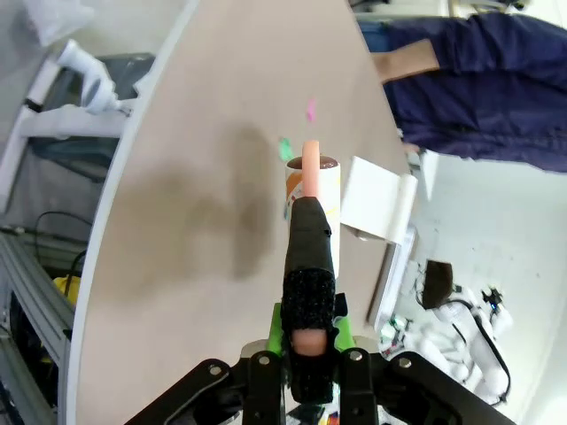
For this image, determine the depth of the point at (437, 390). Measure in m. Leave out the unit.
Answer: 0.079
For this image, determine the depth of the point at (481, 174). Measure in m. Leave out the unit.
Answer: 3.327
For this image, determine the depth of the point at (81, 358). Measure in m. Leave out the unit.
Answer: 0.158
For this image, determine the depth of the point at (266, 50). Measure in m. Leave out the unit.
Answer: 0.249
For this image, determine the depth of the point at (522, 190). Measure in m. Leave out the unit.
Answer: 3.180
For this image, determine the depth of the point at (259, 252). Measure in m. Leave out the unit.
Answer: 0.306
